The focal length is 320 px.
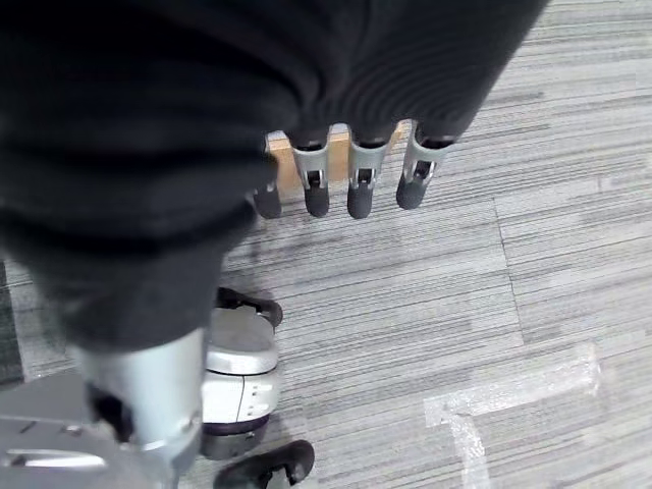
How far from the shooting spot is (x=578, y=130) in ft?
1.937

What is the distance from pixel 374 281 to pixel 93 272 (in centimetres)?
54.9

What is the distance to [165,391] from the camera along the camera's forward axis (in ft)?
0.268

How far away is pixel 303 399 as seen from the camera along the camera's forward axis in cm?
57.6

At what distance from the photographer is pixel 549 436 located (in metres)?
0.600

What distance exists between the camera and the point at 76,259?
53 millimetres

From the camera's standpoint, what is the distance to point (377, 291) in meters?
0.583

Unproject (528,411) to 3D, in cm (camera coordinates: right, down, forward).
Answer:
(40.4, 27.7, 59.6)

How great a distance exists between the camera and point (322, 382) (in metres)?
0.578

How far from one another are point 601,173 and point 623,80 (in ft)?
0.603

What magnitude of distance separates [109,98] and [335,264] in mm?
539

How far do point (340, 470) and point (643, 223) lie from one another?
0.732 m

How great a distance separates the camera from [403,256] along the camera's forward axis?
582mm

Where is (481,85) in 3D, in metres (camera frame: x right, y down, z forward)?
(0.039, -0.041, 0.074)

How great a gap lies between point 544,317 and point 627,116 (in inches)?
16.26

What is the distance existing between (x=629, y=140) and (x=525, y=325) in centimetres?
40.6

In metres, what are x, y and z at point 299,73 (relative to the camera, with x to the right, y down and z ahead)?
(-0.002, -0.032, 0.054)

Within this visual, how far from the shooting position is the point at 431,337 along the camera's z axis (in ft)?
1.930
